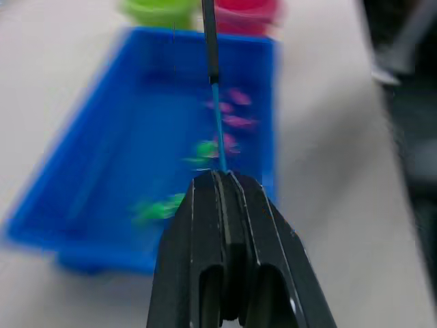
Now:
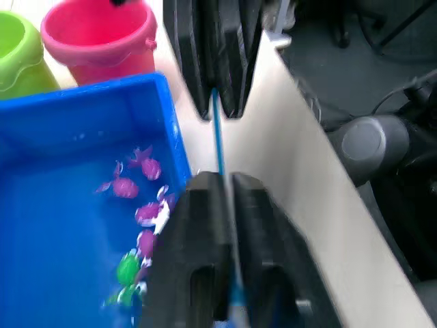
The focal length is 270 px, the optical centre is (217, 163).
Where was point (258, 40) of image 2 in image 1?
moved
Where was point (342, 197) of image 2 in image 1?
[388, 165]
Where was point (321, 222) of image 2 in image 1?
[362, 176]
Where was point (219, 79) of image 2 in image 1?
moved
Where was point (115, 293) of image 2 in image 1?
[191, 162]
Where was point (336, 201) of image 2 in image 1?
[382, 167]
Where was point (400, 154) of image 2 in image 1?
out of view
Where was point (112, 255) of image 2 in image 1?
[196, 140]
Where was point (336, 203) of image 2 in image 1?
[381, 167]
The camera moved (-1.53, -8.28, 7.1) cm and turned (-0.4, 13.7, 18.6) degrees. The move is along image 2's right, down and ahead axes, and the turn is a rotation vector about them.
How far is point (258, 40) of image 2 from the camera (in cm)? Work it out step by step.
Match in image 1: it moved, so can't triangulate
Depth by eye ~ 9.6 cm
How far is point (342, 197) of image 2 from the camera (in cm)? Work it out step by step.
Match in image 1: (388, 165)
Lens distortion: small
With the camera's turn undone = (388, 165) rotated by (0.4, -13.7, -18.6) degrees = (302, 124)
Parallax in y = 124 - 197 = -73 px
Pixels from centre = 124 - 163 = -39 px
Depth = (focal length * move down - pixels from centre * move ahead) / parallax = (270 * (-8.28) - (-39) * 7.1) / (-73) = (-2235.6 - (-276.9)) / (-73) = -1958.7 / (-73) = 26.8 cm
